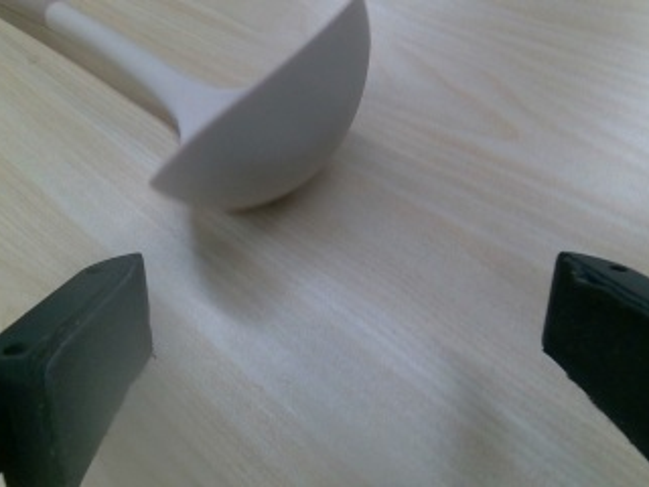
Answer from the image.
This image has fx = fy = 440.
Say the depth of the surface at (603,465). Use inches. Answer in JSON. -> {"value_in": 4.6}
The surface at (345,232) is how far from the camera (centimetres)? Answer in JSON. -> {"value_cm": 15.2}
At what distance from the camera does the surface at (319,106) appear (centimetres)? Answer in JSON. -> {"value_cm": 12.2}
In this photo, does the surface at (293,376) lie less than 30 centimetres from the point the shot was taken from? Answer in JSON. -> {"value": true}
